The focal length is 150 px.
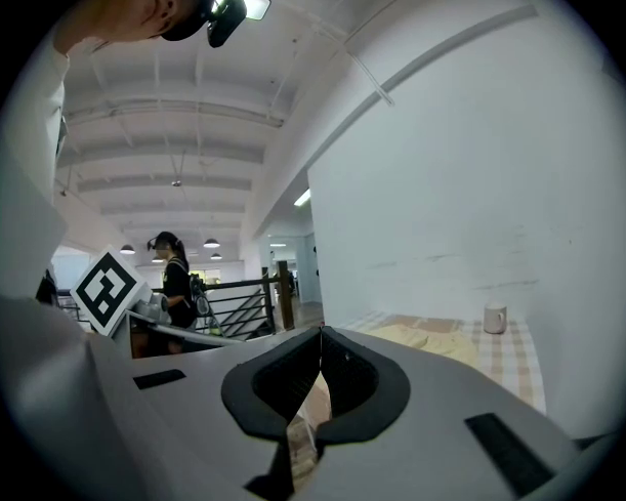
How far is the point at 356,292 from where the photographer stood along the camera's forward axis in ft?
3.345

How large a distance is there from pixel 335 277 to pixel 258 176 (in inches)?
132.10

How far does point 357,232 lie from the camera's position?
3.293 feet

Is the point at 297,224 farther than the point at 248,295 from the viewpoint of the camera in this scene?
Yes

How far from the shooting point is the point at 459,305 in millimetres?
478

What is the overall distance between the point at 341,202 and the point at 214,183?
4.032 meters

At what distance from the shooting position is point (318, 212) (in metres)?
1.402

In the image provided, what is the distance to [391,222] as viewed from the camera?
30.60 inches

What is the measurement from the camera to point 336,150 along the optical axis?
114.5cm

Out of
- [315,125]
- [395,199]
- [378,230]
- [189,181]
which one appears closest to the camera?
[395,199]

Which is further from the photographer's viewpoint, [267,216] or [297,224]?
[297,224]

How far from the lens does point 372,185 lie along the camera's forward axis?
2.875ft

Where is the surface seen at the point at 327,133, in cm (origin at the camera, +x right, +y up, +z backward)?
(11.4, 100.3, -114.5)

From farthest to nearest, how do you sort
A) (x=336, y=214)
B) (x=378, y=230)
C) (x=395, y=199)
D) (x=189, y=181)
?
1. (x=189, y=181)
2. (x=336, y=214)
3. (x=378, y=230)
4. (x=395, y=199)

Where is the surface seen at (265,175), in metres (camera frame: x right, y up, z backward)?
(-0.940, 1.480, -2.848)

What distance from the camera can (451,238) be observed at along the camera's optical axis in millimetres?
521

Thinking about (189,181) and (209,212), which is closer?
(189,181)

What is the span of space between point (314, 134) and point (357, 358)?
174.7 centimetres

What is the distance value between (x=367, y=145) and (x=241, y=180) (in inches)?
162.20

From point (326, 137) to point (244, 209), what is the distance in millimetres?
4854

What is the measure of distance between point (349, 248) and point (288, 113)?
7.571 feet

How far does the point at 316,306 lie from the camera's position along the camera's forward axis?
4.396m

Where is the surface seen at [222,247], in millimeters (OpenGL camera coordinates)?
(-3540, 125, -5637)
